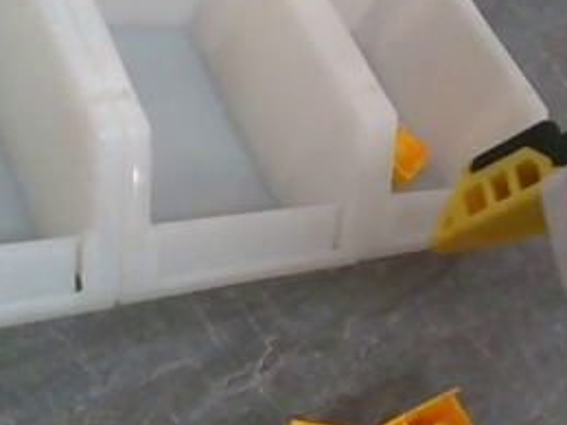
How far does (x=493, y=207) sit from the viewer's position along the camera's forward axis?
32.0cm

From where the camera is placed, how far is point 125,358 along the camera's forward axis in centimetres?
34.4

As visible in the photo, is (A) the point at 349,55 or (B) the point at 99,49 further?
(A) the point at 349,55

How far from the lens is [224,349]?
366 millimetres

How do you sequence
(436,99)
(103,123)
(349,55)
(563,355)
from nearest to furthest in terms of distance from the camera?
(103,123), (349,55), (563,355), (436,99)

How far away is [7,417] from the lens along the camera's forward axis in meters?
0.309

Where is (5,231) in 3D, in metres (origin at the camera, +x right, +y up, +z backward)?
(-0.112, -0.008, -0.351)

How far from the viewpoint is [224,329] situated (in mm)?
372

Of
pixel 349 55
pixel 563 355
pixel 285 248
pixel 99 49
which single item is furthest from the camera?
pixel 563 355

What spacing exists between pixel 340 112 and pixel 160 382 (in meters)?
0.139

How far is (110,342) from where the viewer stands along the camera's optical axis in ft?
1.131

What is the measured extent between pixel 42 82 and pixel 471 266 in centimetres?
25.2

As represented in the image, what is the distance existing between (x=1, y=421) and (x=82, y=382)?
0.034 meters

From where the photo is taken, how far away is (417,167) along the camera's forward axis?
486 millimetres

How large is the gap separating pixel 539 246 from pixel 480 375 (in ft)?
0.387

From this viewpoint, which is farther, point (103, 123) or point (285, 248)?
point (285, 248)

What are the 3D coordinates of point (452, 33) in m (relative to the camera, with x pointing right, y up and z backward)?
(0.095, 0.099, -0.483)

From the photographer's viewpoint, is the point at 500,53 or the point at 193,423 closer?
the point at 193,423

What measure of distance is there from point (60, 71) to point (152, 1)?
14.5cm

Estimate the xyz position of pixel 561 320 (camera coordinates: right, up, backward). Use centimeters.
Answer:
(15.7, -6.1, -47.7)

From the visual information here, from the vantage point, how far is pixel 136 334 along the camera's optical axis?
35.2 centimetres

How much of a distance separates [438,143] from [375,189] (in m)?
0.127

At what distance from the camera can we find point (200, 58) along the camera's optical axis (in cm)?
46.9
